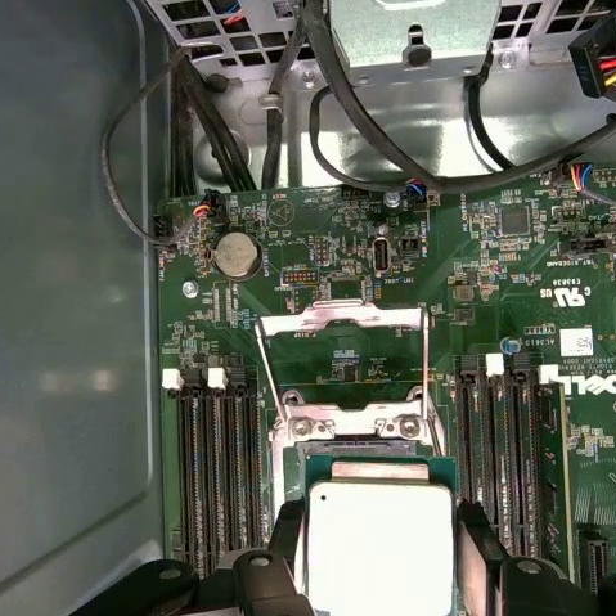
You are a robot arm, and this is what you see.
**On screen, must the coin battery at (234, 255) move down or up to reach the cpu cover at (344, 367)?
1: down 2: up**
1

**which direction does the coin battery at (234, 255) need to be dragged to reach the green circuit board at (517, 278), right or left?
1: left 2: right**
2

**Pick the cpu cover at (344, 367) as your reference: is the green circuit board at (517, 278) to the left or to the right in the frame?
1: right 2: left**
1

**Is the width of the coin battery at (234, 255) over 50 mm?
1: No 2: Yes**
1

